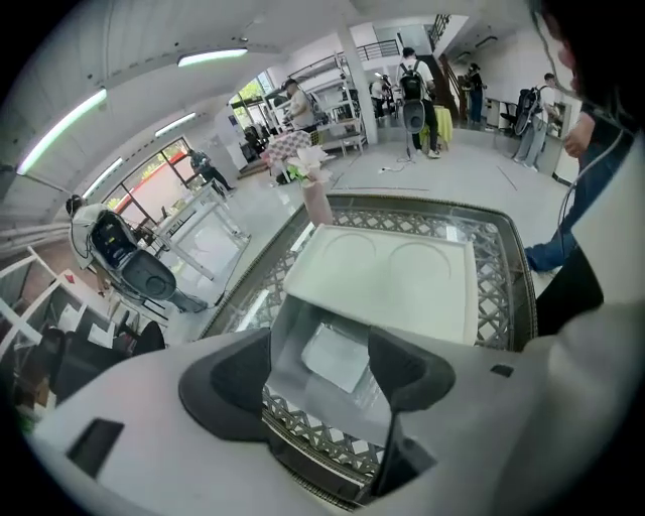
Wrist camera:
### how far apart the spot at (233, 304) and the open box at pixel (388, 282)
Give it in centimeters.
38.0 cm

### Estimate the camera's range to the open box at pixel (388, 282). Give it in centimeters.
19.6 cm

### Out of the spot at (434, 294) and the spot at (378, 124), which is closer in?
The spot at (434, 294)

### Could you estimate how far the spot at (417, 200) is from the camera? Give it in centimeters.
38.7 cm

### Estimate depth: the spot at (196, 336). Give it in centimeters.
119.6 cm

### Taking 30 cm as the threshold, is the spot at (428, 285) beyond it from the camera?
No

